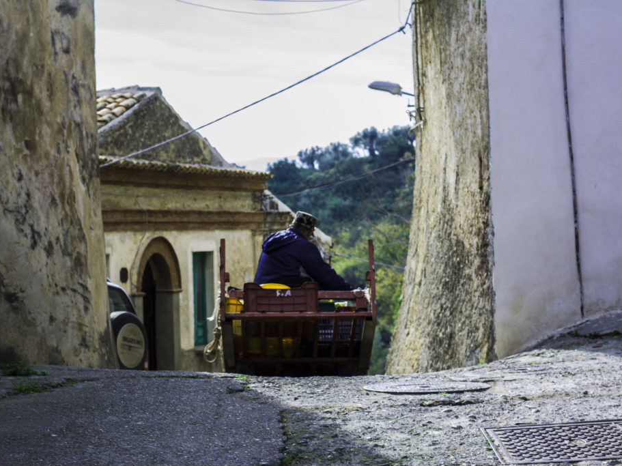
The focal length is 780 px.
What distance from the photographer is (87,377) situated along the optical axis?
246 inches

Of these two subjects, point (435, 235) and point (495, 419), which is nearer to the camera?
point (495, 419)

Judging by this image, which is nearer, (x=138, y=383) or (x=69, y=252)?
(x=138, y=383)

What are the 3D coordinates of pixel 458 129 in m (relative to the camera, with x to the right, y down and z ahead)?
(1.79, -1.25, 9.41)

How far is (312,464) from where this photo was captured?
379 centimetres

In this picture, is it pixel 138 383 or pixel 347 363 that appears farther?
pixel 347 363

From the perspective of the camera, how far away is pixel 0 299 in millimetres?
6820

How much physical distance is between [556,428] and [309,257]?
420 cm

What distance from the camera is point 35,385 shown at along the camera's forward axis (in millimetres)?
5710

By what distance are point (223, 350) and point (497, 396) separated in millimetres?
3315

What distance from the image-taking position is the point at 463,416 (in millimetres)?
4753

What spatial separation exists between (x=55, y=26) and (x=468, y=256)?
5046mm

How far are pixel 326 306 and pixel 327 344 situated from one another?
16.6 inches

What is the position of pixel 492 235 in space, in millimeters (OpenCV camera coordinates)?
(1902, 21, 8115)

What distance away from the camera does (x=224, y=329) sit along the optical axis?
25.0 ft

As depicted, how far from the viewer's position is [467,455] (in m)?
3.90

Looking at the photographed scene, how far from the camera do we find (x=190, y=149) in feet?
64.9

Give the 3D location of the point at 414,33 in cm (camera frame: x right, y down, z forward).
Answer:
(168, -324, 1254)

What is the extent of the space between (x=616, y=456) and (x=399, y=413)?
4.74ft

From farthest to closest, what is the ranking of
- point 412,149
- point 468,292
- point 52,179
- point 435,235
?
point 412,149, point 435,235, point 468,292, point 52,179

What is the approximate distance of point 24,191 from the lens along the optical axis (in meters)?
7.05

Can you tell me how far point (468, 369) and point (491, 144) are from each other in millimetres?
2451

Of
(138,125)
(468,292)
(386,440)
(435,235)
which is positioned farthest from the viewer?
(138,125)
